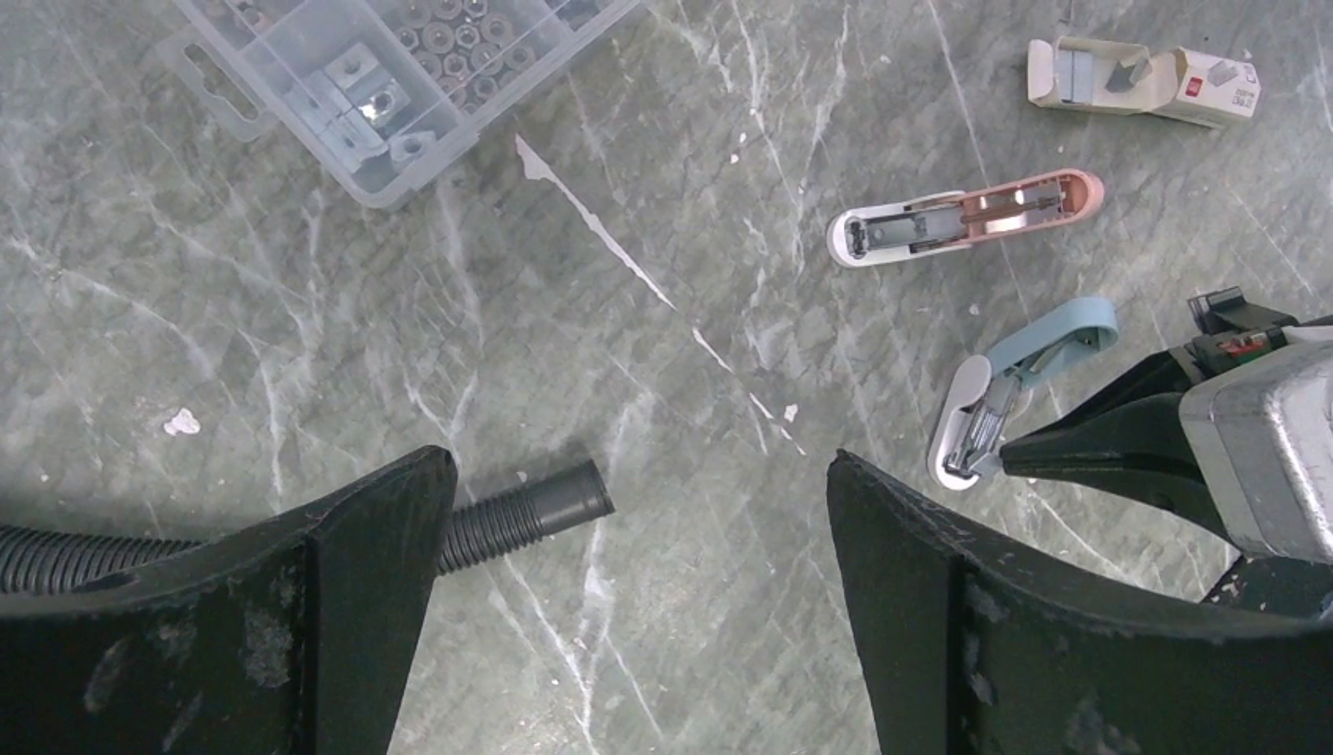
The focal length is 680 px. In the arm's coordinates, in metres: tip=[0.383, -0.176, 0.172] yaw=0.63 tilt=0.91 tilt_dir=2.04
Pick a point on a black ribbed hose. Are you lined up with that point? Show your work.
Black ribbed hose: pixel (52, 562)
Where the gripper would land if it went straight down: (579, 423)
Error right in the picture ≈ -0.189 m
Error up in the picture ≈ -0.049 m
Picture right, in the arm's axes = (cos(yaw), sin(yaw)) = (cos(0.63), sin(0.63)) = (0.808, 0.589)
Picture up, in the arm's axes = (-sin(yaw), cos(yaw)) = (-0.589, 0.808)
Move = error right × picture right + error up × picture up = -0.189 × (0.808, 0.589) + (-0.049) × (-0.589, 0.808) = (-0.124, -0.151) m
Target = tip + move = (0.383, -0.176) + (-0.124, -0.151) = (0.259, -0.327) m
Length of the move = √((-0.124)² + (-0.151)²) = 0.195 m
Lined up (within 0.02 m)? 0.195 ≥ 0.02, so no
